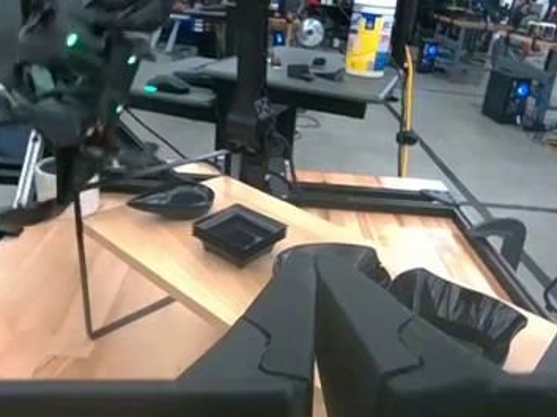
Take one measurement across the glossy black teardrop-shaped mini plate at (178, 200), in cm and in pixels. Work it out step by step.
Real size ≈ 8.1 cm
Opposite edges: (129, 201), (211, 201)
Size in the image = 211 - 129 = 82 px
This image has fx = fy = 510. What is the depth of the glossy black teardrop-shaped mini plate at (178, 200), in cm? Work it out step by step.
Distance from the camera = focal length · real size / size in the image = 510 · 8.1 / 82 = 50.4 cm
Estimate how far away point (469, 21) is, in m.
4.953
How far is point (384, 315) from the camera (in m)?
0.075
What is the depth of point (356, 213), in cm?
91.2
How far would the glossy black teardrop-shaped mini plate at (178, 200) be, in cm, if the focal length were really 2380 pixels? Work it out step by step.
Distance from the camera = focal length · real size / size in the image = 2380 · 8.1 / 82 = 235.1 cm
